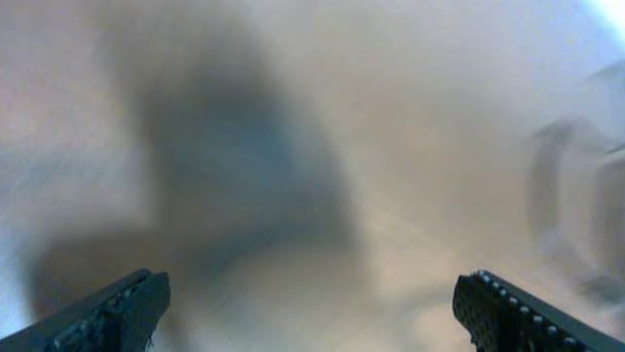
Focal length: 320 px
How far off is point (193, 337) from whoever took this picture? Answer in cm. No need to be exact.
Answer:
13 cm
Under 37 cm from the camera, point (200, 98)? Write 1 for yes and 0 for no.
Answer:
1
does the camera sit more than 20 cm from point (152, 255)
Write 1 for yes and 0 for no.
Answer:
0
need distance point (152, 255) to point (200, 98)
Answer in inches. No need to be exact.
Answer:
3 in
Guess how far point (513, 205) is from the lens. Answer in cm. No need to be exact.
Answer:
29 cm
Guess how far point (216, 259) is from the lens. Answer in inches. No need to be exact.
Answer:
6 in
